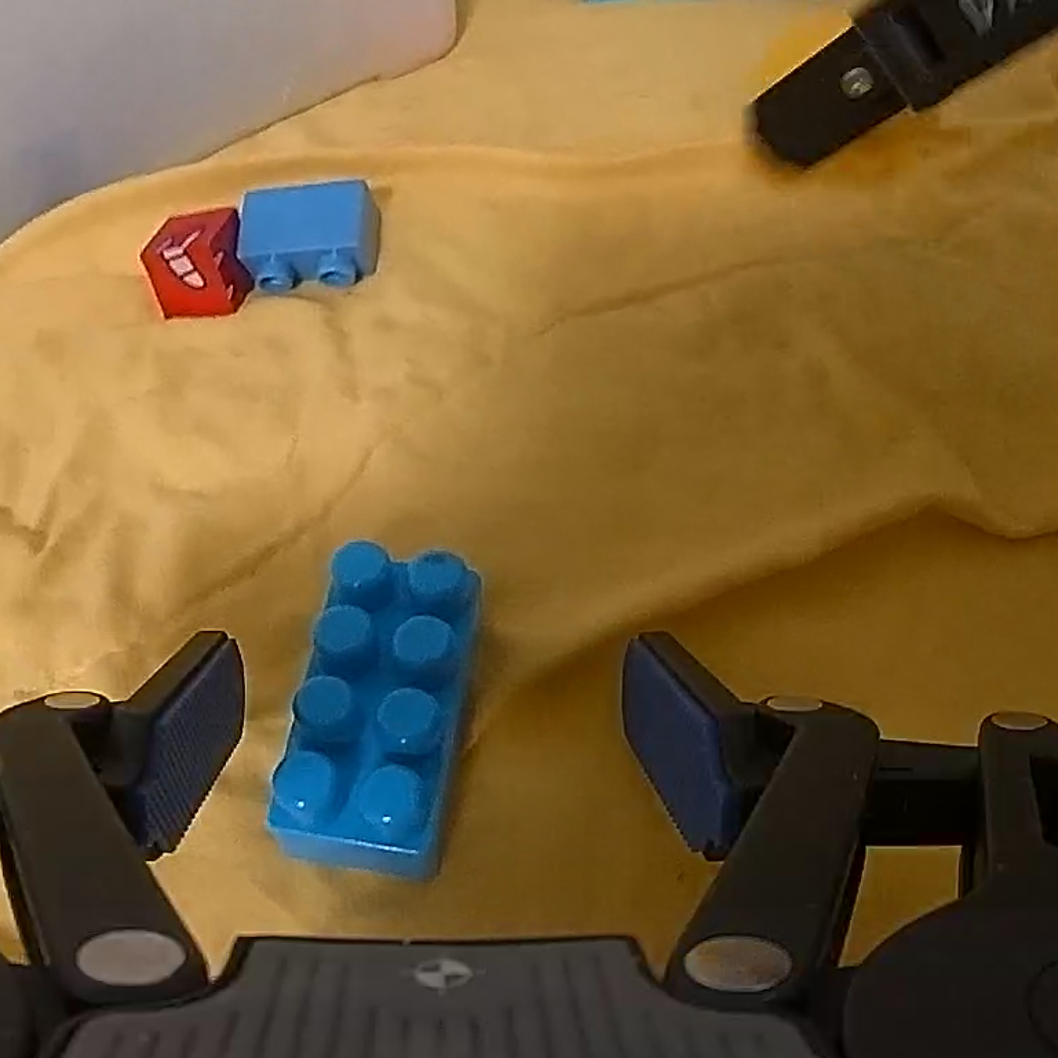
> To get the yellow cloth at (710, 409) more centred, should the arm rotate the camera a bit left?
No.
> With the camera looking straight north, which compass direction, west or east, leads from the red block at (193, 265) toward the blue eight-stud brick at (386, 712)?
East.
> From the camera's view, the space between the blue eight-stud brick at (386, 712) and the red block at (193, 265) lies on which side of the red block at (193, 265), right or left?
Right.
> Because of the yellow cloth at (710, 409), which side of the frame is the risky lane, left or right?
Right.
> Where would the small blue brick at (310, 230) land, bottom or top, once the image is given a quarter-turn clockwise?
Top.
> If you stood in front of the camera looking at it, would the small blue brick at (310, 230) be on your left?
No.
